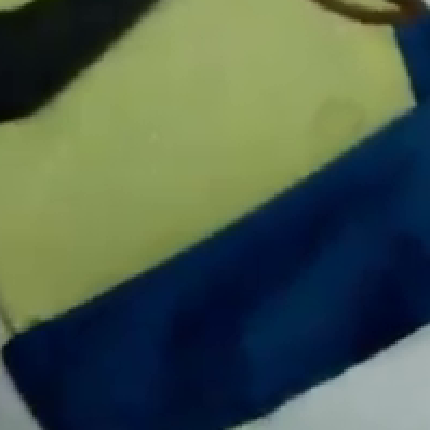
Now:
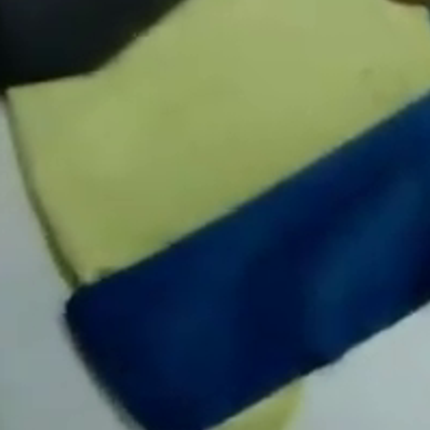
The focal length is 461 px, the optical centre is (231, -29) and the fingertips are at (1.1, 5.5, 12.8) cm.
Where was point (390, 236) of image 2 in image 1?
[334, 286]
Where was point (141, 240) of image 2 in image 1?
[77, 288]
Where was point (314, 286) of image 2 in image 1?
[247, 338]
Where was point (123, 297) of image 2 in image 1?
[56, 344]
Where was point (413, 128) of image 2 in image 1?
[373, 162]
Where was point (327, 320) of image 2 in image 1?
[259, 373]
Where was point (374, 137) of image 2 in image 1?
[330, 173]
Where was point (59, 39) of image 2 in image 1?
[1, 81]
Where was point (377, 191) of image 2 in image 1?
[325, 234]
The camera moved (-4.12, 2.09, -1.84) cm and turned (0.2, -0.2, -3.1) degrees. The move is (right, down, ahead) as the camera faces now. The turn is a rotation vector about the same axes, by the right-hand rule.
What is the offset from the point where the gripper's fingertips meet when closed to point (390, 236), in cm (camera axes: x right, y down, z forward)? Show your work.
Same point in image 1: (334, 286)
Lens distortion: too large to triangulate
Depth ≈ 21.2 cm
Right of the camera ≈ 8.7 cm
Down from the camera ≈ 14.6 cm
From the fingertips = (right, down, depth) - fingertips = (8.7, 14.6, 21.2) - (1.1, 5.5, 12.8) = (7.6, 9.1, 8.4) cm
Would closing now pinch that exact spot? no
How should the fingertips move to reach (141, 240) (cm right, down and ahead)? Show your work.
Same point in image 1: (77, 288)
Lens distortion: too large to triangulate
Depth ≈ 20.0 cm
Right of the camera ≈ -4.5 cm
Down from the camera ≈ 13.6 cm
From the fingertips = (right, down, depth) - fingertips = (-4.5, 13.6, 20.0) - (1.1, 5.5, 12.8) = (-5.6, 8.1, 7.2) cm
Would closing now pinch that exact spot? no
